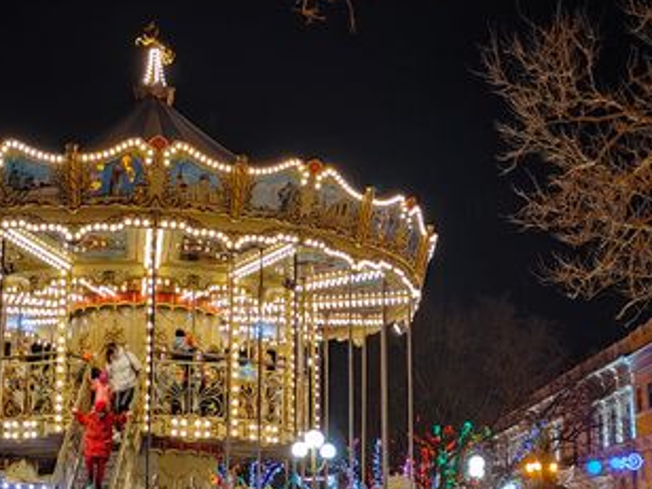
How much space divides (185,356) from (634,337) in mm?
47648

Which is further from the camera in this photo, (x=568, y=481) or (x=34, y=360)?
(x=568, y=481)

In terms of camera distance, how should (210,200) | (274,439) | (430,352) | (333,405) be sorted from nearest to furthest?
(210,200), (274,439), (430,352), (333,405)

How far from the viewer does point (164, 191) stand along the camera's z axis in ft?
52.2

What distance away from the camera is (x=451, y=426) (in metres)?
41.8

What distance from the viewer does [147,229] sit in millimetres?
17211

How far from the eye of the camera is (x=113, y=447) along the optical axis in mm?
17829

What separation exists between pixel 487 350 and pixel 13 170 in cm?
3011

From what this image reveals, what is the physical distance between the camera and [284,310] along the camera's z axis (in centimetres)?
2139

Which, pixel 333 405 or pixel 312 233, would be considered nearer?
pixel 312 233

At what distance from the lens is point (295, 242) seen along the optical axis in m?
16.9

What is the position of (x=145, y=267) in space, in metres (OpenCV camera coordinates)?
(-3.21, 0.42, 19.52)

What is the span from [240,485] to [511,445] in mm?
32195

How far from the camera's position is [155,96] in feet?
67.8

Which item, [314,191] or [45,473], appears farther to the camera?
[45,473]

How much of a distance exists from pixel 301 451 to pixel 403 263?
4.45m

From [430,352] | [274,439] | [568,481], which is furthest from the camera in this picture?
[568,481]

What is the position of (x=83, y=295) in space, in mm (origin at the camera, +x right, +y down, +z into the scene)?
(-4367, 920, 19809)

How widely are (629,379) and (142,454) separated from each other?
1970 inches

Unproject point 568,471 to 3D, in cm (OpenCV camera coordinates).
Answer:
(1645, 1535, 7345)

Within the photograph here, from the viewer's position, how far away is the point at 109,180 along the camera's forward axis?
16.0 m

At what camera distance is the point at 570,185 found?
32.4 ft

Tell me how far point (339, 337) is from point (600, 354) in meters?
45.2
